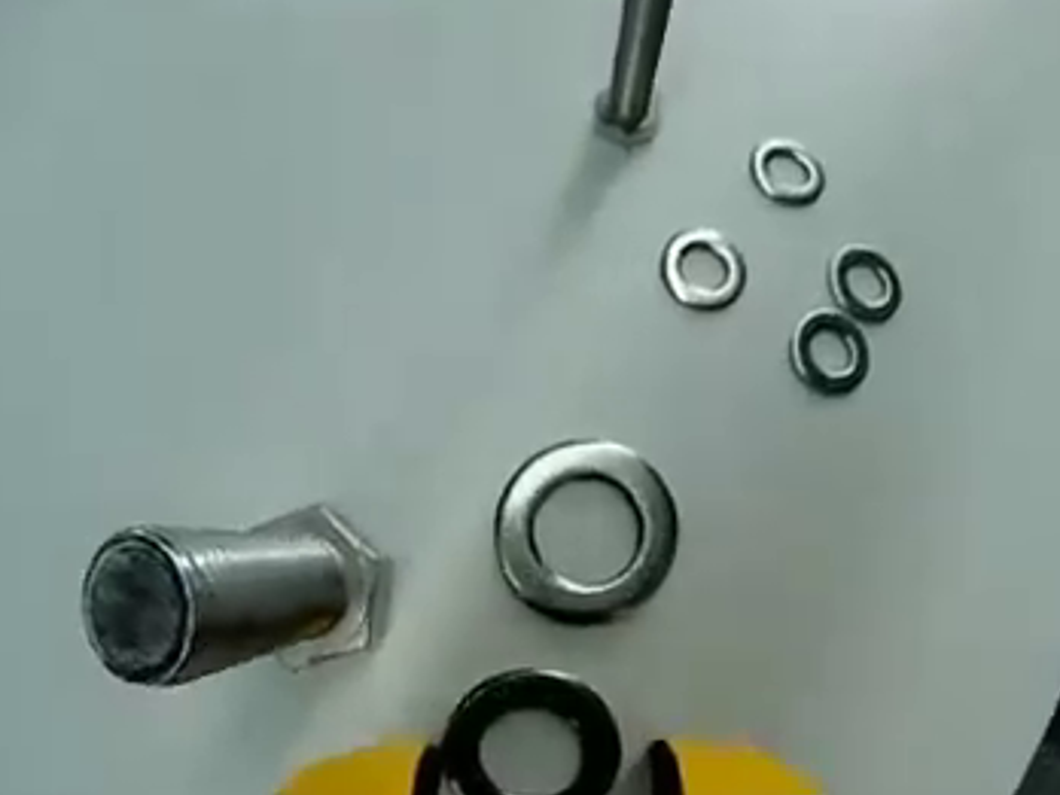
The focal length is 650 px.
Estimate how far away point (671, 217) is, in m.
0.140
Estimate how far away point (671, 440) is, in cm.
13.3
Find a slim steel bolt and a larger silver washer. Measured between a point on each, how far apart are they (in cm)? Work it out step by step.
Slim steel bolt: pixel (625, 111), depth ≈ 13.3 cm
Larger silver washer: pixel (565, 598), depth ≈ 12.7 cm
Gap in the image plane ≈ 10.9 cm
Depth gap = 13.3 − 12.7 = 0.6 cm
Distance = √(gap in the image plane² + depth gap²) = √(10.9² + 0.6²) = 10.9 cm
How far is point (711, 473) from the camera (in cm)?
13.2
